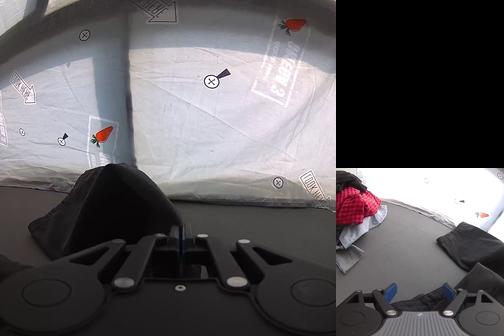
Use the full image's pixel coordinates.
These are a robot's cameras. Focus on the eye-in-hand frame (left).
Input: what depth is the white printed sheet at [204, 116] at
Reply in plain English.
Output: The white printed sheet at [204, 116] is at a depth of 15.8 inches.
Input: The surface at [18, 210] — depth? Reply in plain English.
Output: Seen from the camera, the surface at [18, 210] lies at a depth of 16.6 inches.
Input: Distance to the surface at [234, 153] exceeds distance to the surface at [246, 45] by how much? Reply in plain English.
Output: The additional distance from the camera to the surface at [234, 153], beyond the surface at [246, 45], is 4.9 inches.
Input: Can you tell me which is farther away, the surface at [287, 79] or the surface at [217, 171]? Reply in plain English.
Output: From the camera's viewpoint, the farther of the surface at [287, 79] and the surface at [217, 171] is the surface at [217, 171].
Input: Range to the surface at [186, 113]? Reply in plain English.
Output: From where the picture was taken, the surface at [186, 113] is about 15.9 inches away.
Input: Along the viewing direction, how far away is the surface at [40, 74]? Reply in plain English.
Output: The camera sees the surface at [40, 74] at a depth of 15.9 inches.
